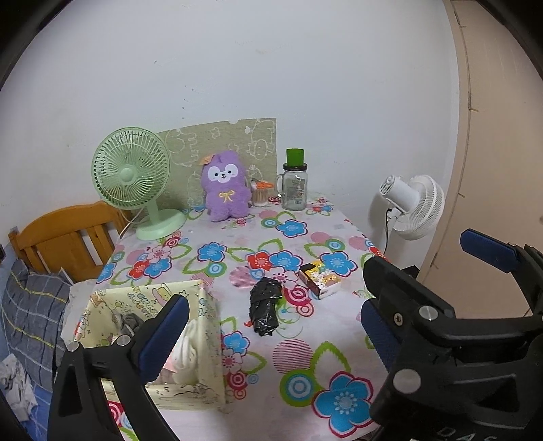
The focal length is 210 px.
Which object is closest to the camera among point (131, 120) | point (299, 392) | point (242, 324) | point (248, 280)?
point (299, 392)

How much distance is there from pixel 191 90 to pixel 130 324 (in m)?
0.64

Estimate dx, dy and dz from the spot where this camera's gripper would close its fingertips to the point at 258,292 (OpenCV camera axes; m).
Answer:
(-0.025, 0.057, 0.205)

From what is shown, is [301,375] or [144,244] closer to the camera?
[301,375]

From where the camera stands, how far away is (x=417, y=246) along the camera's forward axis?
116.7 cm

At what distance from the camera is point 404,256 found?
1.20m

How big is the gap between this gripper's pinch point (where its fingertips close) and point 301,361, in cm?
19.1

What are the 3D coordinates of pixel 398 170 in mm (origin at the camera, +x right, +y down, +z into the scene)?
(581, -312, 812)

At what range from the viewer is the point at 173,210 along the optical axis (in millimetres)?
638

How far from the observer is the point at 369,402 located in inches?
7.33

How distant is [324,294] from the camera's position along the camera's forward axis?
0.35 meters

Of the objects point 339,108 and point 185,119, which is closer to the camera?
point 185,119

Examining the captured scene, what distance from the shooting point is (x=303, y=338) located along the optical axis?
288 mm

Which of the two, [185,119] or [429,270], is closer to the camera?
[185,119]

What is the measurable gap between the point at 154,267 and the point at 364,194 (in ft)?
2.75

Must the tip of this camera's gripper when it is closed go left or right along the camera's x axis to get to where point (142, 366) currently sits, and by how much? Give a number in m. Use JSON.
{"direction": "left", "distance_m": 0.051}

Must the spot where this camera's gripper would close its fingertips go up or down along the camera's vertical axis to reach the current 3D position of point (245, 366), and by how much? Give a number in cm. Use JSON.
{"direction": "down", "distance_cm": 14.7}

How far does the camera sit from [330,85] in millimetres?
572

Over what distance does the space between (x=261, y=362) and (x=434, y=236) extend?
135.8cm

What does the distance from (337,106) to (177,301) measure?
77.9 cm

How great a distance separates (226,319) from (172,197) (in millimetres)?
525

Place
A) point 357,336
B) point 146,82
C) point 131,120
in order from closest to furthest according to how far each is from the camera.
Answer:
point 357,336 < point 146,82 < point 131,120

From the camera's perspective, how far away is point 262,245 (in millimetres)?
495

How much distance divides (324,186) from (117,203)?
71.0 cm

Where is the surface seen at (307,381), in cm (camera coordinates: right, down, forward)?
(4.6, 19.3, 22.7)

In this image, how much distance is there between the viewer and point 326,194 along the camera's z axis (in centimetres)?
80.2

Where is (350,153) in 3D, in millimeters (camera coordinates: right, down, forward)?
(300, -326, 731)
